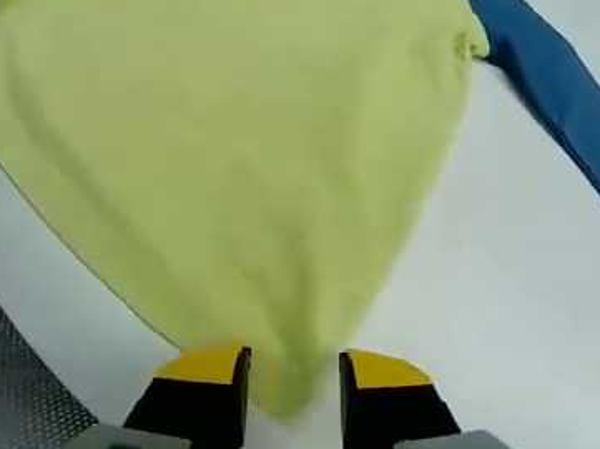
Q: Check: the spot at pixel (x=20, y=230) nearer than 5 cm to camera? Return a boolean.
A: False
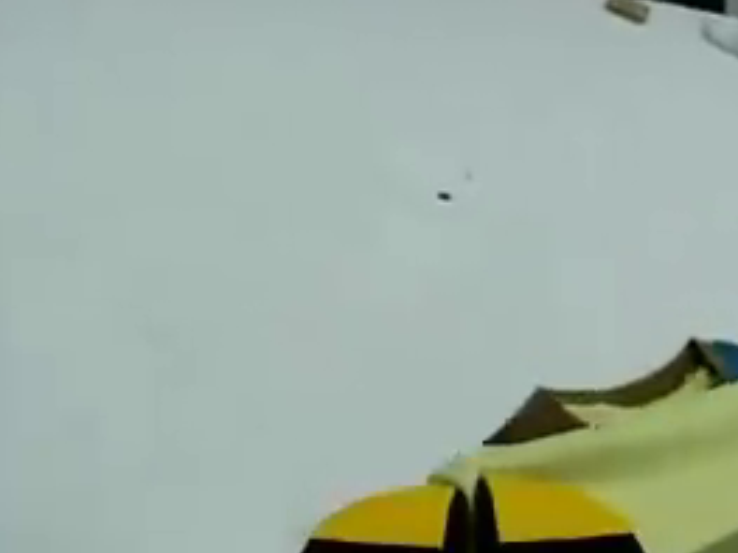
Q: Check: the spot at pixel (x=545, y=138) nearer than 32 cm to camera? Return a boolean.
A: False
